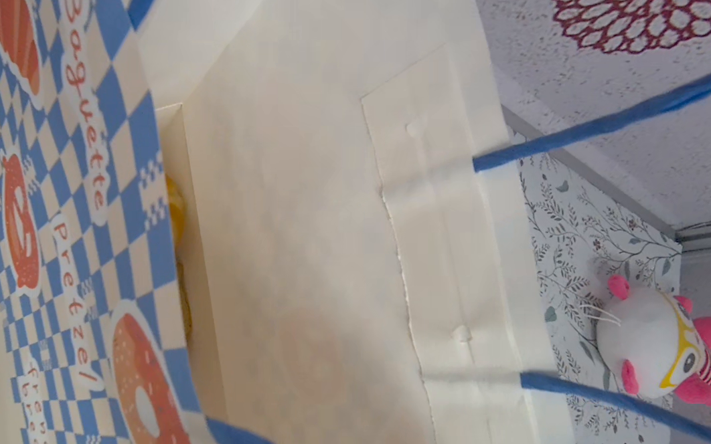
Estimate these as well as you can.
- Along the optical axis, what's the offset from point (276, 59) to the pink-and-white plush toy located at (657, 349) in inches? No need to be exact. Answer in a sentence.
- The pink-and-white plush toy located at (657, 349) is farther by 17 inches.
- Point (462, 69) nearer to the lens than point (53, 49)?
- No.
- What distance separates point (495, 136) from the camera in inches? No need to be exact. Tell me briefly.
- Roughly 7 inches.
